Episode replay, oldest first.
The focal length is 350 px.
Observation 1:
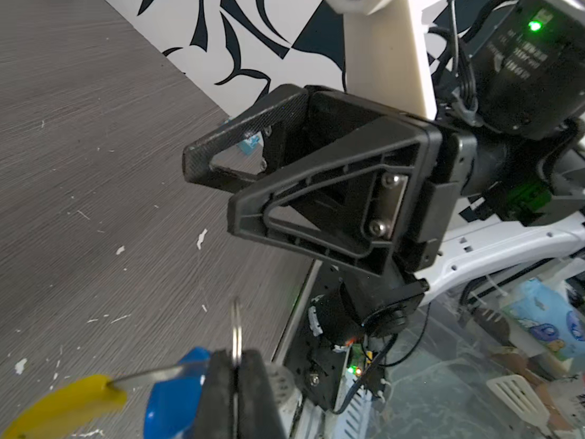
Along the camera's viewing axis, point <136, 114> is fifty-one centimetres out.
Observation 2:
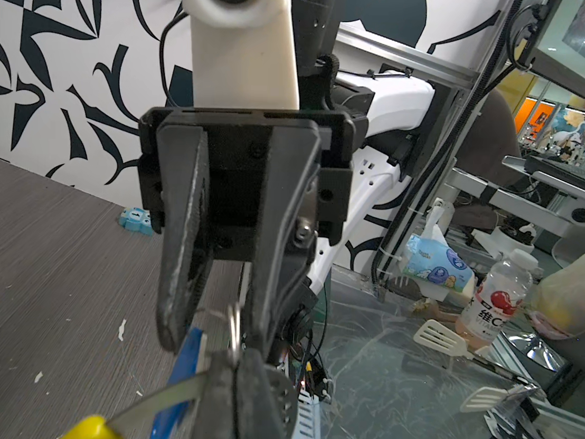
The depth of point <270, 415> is seven centimetres.
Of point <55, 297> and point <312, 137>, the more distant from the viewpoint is point <55, 297>.
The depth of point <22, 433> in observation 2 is thirty-four centimetres.
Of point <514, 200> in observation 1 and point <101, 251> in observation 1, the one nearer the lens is point <514, 200> in observation 1.
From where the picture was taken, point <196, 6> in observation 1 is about sixty-six centimetres away.
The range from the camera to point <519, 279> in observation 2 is seventy-six centimetres.
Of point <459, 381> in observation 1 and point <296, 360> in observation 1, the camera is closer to point <296, 360> in observation 1.
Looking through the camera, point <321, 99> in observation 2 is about twenty-five centimetres away.
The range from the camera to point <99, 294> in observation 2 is fifty-one centimetres.
